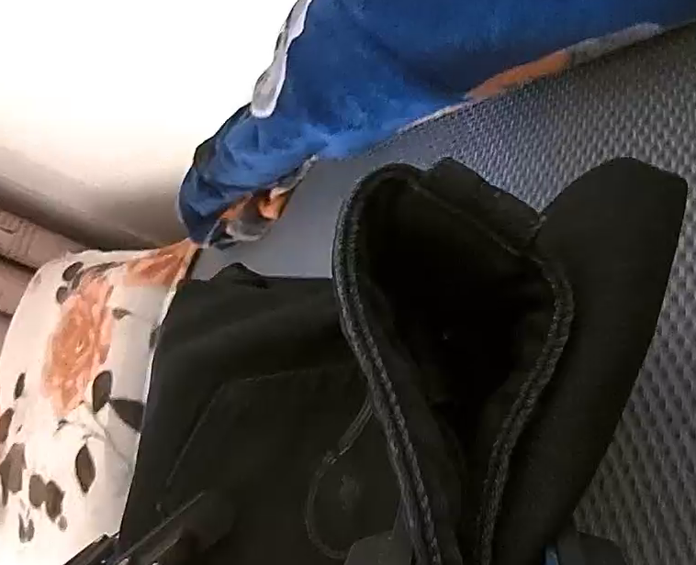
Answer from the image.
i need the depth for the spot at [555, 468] 0.087 m.
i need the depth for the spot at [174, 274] 0.685 m.
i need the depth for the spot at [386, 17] 0.268 m.
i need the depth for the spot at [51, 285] 0.803 m.
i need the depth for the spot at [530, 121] 0.271 m.
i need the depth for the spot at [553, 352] 0.097 m.
